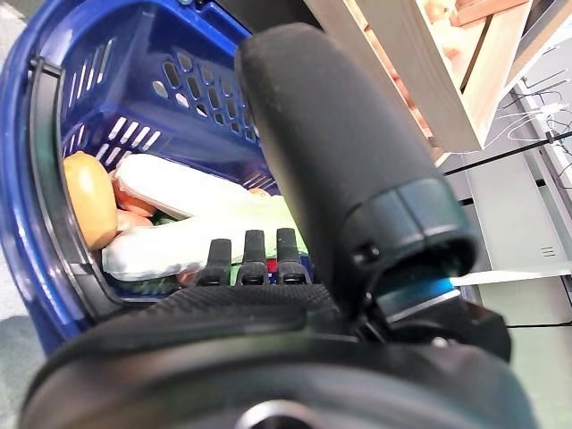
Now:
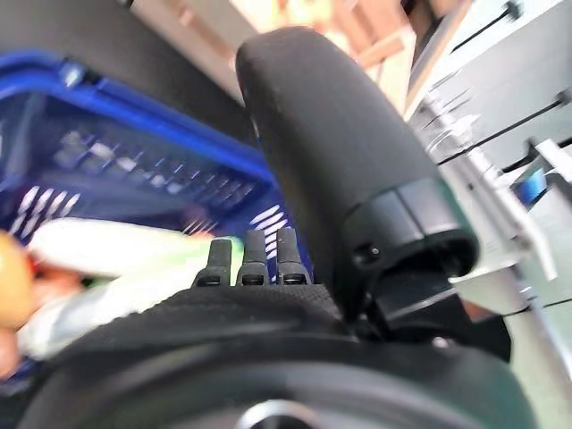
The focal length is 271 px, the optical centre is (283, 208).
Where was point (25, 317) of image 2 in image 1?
[110, 238]
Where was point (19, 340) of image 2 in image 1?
[102, 257]
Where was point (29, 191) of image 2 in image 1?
[118, 121]
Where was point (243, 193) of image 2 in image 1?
hidden
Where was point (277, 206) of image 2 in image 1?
hidden
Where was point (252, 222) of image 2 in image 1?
hidden
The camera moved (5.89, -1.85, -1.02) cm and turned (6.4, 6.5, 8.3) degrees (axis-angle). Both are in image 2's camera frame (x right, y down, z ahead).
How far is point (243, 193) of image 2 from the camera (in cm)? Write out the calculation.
Same point in image 1: hidden, so can't triangulate
Depth ≈ 51.1 cm
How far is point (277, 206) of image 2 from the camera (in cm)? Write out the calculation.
Same point in image 1: hidden, so can't triangulate
Depth ≈ 49.4 cm
